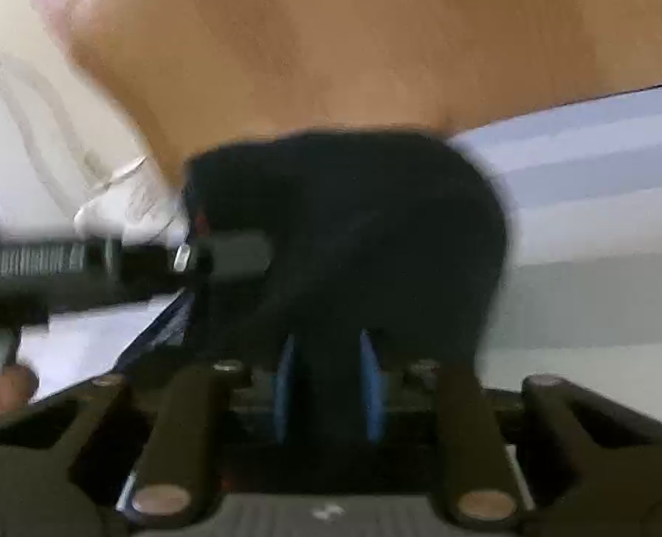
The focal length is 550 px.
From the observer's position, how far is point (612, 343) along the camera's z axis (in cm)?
20.6

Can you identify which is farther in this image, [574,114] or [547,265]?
[574,114]

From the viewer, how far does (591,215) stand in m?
0.280

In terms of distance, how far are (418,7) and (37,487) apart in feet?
1.496

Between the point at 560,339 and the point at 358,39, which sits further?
the point at 358,39

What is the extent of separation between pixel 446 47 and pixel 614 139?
0.175 metres

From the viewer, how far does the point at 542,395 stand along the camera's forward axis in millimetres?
83

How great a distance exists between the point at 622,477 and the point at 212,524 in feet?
0.165

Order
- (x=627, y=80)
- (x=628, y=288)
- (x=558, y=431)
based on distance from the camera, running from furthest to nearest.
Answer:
(x=627, y=80) → (x=628, y=288) → (x=558, y=431)

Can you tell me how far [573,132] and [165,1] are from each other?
436 millimetres

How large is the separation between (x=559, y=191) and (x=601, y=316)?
121mm

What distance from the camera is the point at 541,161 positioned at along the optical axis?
0.361 meters

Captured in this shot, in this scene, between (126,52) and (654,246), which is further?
(126,52)

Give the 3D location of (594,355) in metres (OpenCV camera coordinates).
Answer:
(0.108, 0.037, 0.206)

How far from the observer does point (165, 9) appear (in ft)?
1.759

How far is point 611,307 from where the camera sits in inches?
8.72

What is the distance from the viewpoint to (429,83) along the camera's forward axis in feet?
1.533

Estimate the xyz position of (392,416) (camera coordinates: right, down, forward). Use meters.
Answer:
(0.010, 0.024, 0.087)

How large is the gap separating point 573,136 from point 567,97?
72 mm

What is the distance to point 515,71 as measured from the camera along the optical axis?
42.2 centimetres

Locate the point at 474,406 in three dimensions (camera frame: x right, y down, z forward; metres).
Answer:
(0.022, 0.021, 0.081)

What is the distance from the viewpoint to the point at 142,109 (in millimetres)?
644

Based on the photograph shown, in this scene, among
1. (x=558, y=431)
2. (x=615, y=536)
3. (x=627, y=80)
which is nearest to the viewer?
(x=615, y=536)
